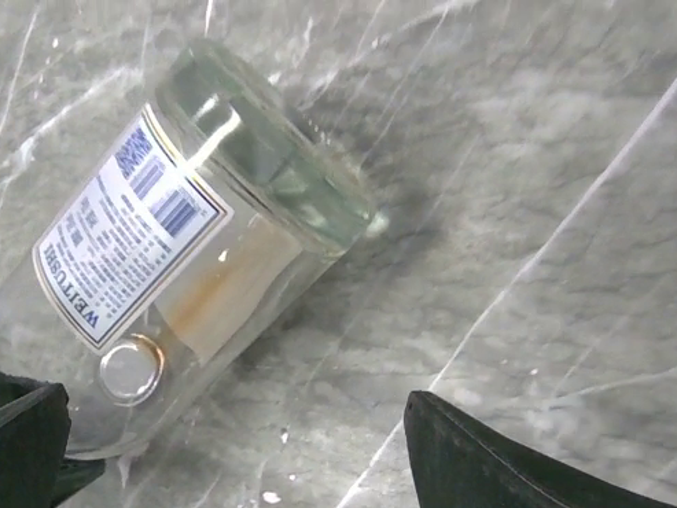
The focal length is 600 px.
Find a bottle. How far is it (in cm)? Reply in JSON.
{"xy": [219, 209], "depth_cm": 17.4}
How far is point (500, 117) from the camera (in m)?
0.210
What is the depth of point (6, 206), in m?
0.350
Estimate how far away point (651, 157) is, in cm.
18.8
